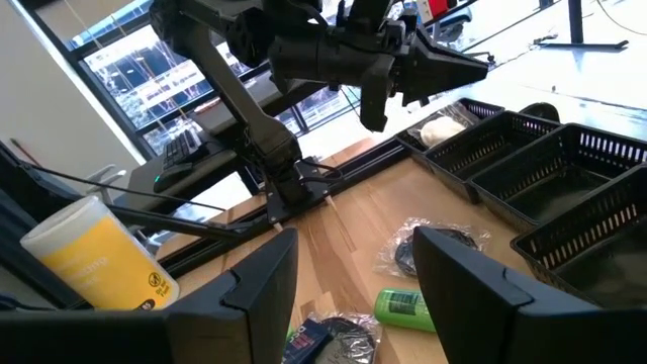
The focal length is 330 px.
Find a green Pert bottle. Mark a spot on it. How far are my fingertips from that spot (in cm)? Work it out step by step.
Where the fingertips would meet: at (362, 238), depth ≈ 10.9 cm
Green Pert bottle: at (400, 309), depth ≈ 33.1 cm
Forward = object depth - fingertip depth = 33.1 - 10.9 = 22.2 cm
Right of the fingertips ≈ 6.1 cm
Down from the fingertips ≈ 11.1 cm
Distance = sqrt(forward^2 + right^2 + down^2) = sqrt(22.2^2 + 6.1^2 + 11.1^2) = 25.6 cm
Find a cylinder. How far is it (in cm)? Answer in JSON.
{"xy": [82, 243], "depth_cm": 44.7}
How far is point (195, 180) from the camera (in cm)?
89.8
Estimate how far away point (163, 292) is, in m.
0.534
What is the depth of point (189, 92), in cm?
312.9
